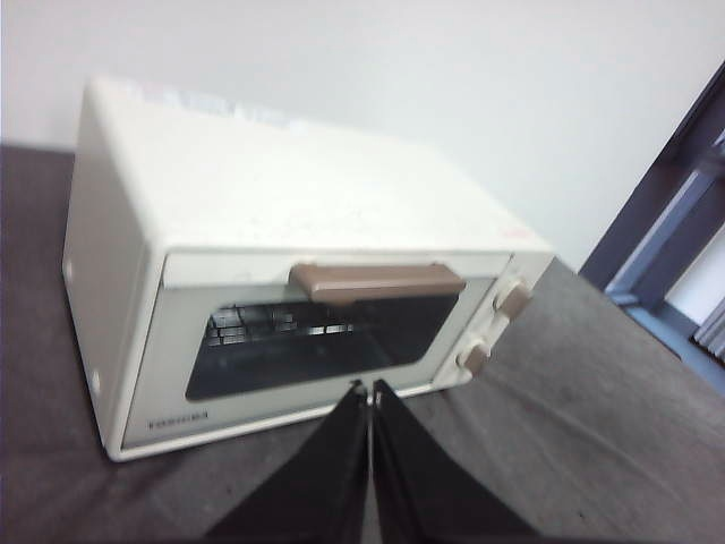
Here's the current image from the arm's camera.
<question>Depth estimate for the oven @ (283, 192), please. I need it in inches.</question>
<answer>13.8 inches</answer>
<question>Depth estimate for the surface at (282, 59), please. I need it in inches.</question>
<answer>28.9 inches</answer>
<question>Depth estimate for the surface at (220, 90), please. I need it in inches.</question>
<answer>28.5 inches</answer>
<question>Depth estimate for the surface at (495, 39), please. I need it in inches.</question>
<answer>35.9 inches</answer>
<question>Depth estimate for the surface at (420, 447), please. I need it in inches.</question>
<answer>3.4 inches</answer>
